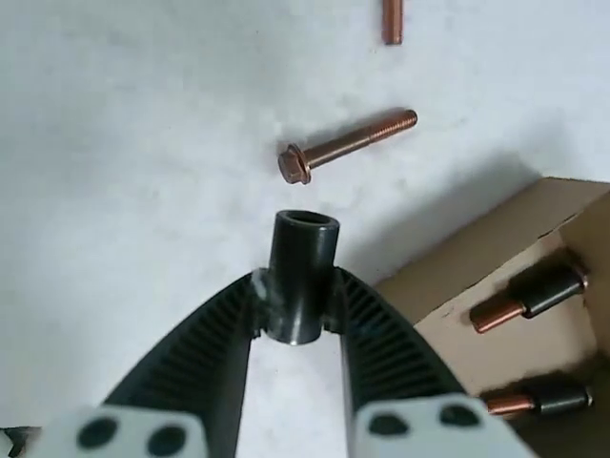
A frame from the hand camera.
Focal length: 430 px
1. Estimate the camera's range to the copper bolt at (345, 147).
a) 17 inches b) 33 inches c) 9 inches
c) 9 inches
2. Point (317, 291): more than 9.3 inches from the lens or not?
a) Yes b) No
b) No
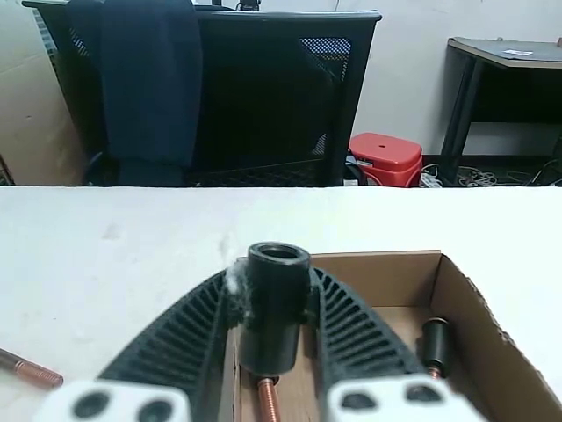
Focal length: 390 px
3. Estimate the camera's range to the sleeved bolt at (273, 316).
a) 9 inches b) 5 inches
b) 5 inches
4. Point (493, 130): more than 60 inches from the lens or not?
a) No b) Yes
b) Yes
